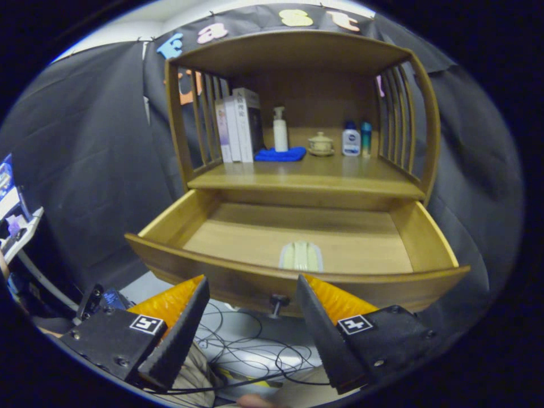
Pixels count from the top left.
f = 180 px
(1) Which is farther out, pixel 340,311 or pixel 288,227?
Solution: Pixel 288,227.
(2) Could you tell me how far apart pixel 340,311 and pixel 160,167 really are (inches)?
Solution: 50.3 inches.
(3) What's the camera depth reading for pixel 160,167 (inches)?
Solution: 40.5 inches.
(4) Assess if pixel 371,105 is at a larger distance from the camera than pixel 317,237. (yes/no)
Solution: Yes.
